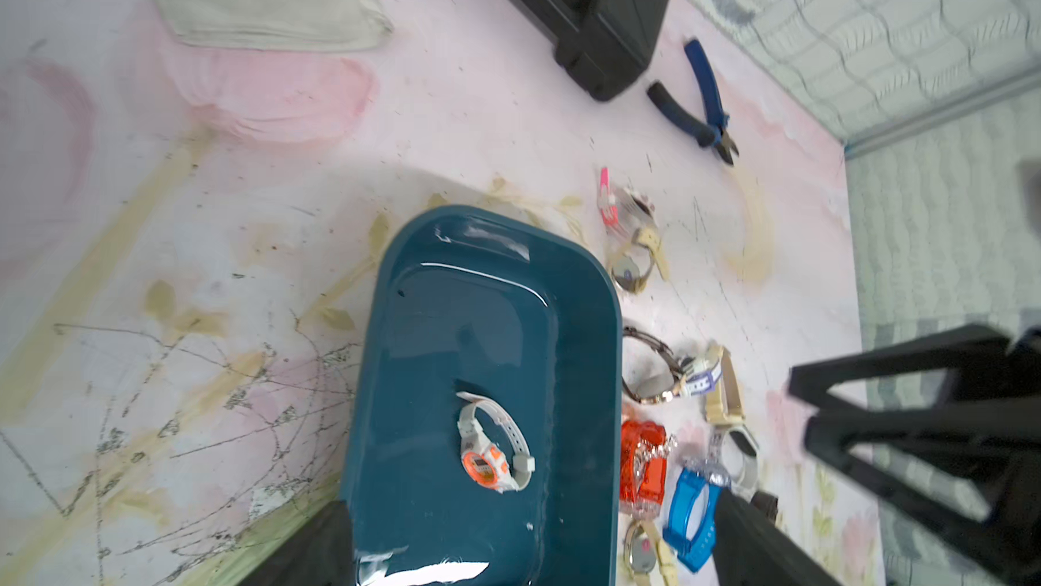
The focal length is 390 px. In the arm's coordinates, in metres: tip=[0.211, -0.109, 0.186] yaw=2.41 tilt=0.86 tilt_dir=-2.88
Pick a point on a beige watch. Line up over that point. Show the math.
Beige watch: at (648, 552)
Where the gripper would land: (384, 446)
Offset right in the picture ≈ 0.213 m
Offset up in the picture ≈ -0.092 m
Picture right, in the arm's axes = (cos(yaw), sin(yaw)) = (cos(2.41), sin(2.41)) = (-0.744, 0.668)
Picture up, in the arm's axes = (-sin(yaw), cos(yaw)) = (-0.668, -0.744)
Move = offset right · picture right + offset up · picture up = 0.213 · (-0.744, 0.668) + (-0.092) · (-0.668, -0.744) = (-0.097, 0.211) m
Target = tip + move = (0.211, -0.109) + (-0.097, 0.211) = (0.114, 0.102) m
Distance to move = √((-0.097)² + 0.211²) = 0.232 m
Lined up before the move (within 0.02 m)? 0.232 ≥ 0.02, so no
